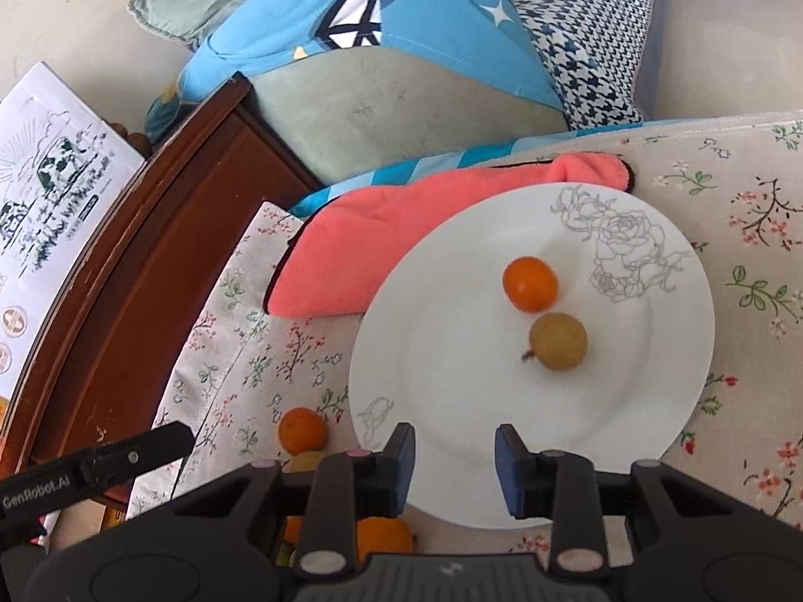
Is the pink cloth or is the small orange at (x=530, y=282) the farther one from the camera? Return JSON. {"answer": "pink cloth"}
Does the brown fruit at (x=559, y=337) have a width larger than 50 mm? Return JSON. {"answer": false}
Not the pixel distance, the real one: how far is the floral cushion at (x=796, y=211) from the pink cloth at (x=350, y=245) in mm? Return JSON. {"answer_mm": 309}
